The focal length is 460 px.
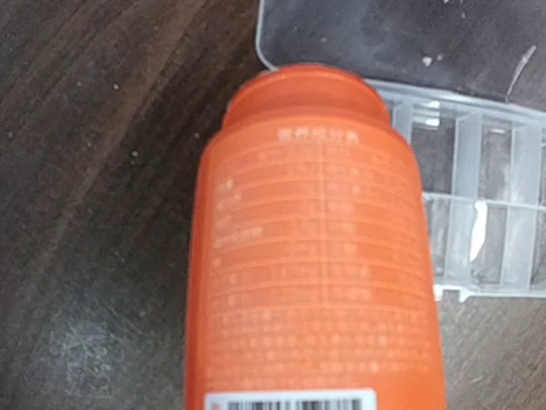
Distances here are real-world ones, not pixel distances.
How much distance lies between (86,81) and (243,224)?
0.11 meters

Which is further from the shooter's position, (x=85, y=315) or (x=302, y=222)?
(x=85, y=315)

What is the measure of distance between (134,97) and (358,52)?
0.08 metres

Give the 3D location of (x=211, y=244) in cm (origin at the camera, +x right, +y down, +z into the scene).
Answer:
(-1.1, 0.7, 8.2)

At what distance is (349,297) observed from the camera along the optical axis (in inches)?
2.75

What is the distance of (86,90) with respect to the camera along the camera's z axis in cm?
15.6

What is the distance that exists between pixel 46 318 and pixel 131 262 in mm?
42

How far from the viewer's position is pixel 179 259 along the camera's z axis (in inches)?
6.20

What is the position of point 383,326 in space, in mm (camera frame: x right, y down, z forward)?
(17, 19, 69)

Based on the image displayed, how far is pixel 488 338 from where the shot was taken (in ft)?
0.53

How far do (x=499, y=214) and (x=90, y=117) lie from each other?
0.509ft

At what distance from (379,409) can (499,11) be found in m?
0.17

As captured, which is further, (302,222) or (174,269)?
(174,269)

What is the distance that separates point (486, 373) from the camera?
0.16m

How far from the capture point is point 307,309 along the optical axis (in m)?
0.07

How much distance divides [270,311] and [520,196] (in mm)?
133

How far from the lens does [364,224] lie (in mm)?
76

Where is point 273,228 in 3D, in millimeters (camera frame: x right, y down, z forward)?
(0, 4, 76)

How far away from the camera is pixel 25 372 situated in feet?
0.51

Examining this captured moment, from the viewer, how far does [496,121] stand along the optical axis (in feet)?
0.52

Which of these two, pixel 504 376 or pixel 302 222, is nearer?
pixel 302 222
